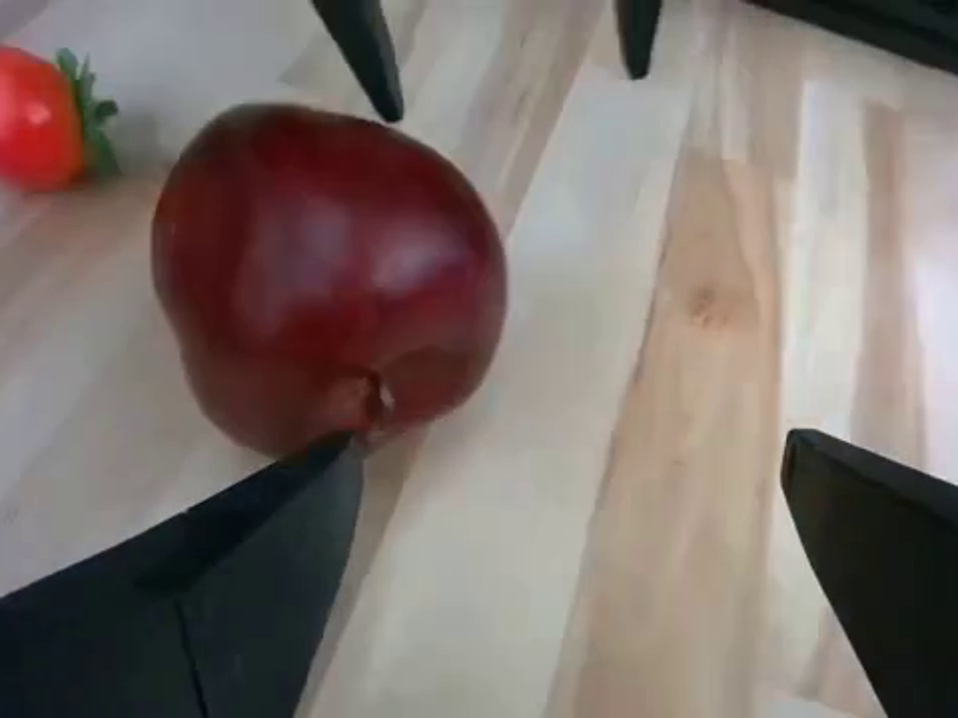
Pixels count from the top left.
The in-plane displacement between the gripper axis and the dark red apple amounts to 4.3 cm left and 3.4 cm up.
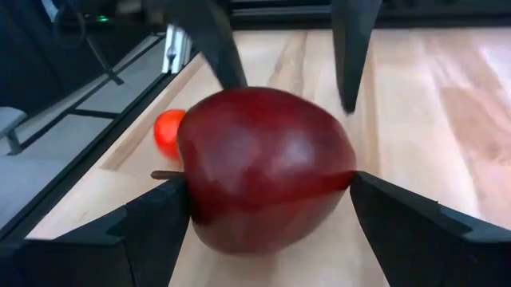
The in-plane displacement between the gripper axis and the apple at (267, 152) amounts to 0.6 cm left and 2.2 cm up.
